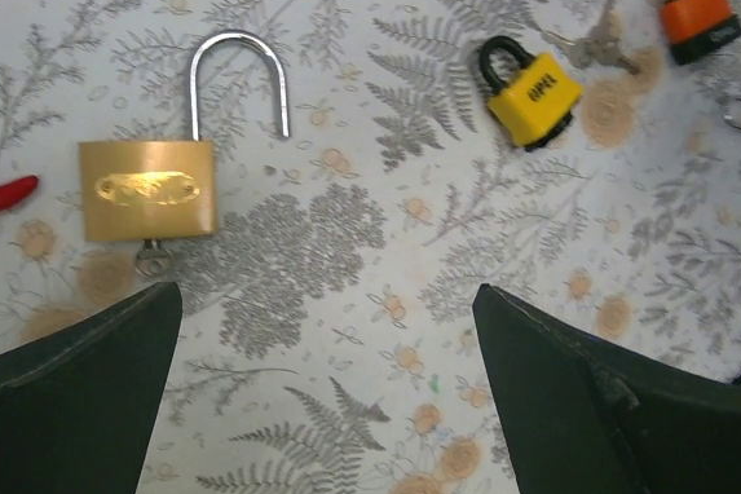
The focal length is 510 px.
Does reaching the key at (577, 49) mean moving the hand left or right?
Right.
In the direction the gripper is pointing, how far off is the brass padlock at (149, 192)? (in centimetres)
9.8 cm.
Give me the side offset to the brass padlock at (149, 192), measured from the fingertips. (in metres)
Left 0.092 m.
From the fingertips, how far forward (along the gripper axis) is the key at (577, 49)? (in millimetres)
225 mm.
